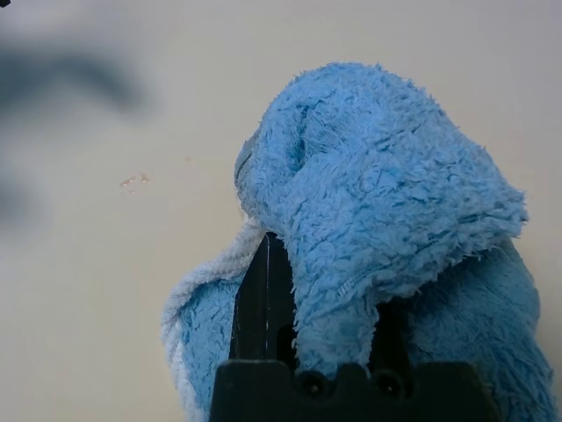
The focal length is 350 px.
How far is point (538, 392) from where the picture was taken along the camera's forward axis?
7.9cm

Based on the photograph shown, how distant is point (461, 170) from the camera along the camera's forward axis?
0.080 meters

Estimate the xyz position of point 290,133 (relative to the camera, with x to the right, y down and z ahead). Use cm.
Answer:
(0.4, -2.2, 9.9)

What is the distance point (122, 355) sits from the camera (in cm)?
14.2

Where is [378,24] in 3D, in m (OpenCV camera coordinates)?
(0.062, -0.112, 0.206)

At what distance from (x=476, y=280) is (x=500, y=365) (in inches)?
0.80

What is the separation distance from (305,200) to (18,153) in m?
0.212

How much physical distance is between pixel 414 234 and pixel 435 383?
0.096 ft

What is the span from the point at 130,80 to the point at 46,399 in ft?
0.604

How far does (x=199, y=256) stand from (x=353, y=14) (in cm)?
17.5

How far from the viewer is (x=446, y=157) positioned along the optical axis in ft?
0.266

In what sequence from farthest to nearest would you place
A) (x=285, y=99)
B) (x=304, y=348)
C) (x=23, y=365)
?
(x=23, y=365) → (x=285, y=99) → (x=304, y=348)

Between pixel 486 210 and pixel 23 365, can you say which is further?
pixel 23 365

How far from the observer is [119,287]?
157 mm

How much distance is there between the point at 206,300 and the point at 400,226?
7.2cm

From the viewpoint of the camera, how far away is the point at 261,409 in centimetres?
5.6

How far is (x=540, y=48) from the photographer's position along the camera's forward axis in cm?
17.6

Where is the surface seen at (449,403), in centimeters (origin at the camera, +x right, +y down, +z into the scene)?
(2.9, 3.2, 5.8)

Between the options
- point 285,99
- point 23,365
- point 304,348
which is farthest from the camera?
point 23,365

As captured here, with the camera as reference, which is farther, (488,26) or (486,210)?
(488,26)

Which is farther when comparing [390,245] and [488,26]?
[488,26]

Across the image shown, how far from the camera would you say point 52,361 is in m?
0.147

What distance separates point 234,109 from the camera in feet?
0.643
